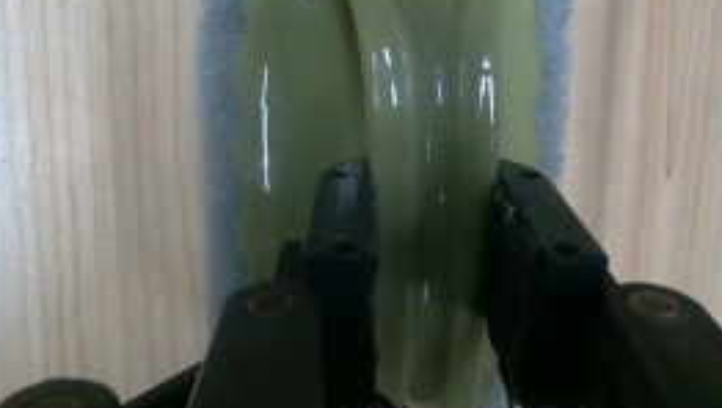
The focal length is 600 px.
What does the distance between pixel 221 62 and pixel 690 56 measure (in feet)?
0.696

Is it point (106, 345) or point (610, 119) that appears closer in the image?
point (106, 345)

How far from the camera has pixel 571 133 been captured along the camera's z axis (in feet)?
0.718

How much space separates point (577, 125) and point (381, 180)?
0.502 feet

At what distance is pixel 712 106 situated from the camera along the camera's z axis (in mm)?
249

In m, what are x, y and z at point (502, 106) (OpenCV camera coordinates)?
(0.023, -0.016, 0.097)

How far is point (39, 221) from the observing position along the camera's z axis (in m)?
0.154

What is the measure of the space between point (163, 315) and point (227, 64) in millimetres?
95

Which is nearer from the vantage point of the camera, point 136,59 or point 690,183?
point 136,59

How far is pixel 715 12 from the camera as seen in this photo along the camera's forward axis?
240 mm

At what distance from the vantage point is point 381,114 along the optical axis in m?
0.088

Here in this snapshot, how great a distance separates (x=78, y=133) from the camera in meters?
0.154

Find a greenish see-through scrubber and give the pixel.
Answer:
[392,114]

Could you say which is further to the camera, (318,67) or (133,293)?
(133,293)

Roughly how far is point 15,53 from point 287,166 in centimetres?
9.2

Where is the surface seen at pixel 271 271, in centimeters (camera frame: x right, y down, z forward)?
(-1.5, 1.2, 10.4)

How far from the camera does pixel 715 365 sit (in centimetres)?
6.2

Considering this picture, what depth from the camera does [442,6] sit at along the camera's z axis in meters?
0.087
